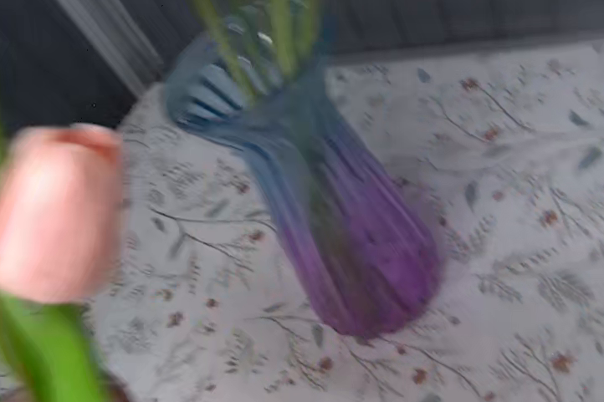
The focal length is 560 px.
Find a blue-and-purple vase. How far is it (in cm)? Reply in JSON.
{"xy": [360, 246], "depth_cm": 37.0}
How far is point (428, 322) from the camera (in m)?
0.42
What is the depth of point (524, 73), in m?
0.54
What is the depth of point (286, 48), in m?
0.27
